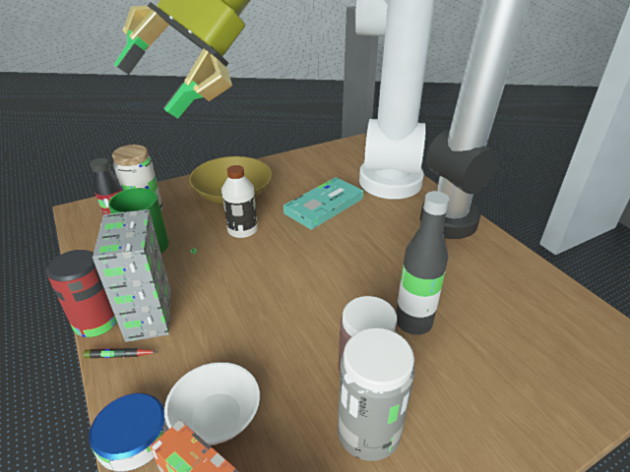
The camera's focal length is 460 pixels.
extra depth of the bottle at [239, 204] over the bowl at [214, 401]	9.4 inches.
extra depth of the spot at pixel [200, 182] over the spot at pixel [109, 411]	17.4 inches.
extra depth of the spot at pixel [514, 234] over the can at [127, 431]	61.0 inches.
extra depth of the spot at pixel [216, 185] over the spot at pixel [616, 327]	12.9 inches.
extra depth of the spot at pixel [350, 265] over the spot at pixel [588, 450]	10.9 inches.
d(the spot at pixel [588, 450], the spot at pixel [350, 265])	17.3 inches.
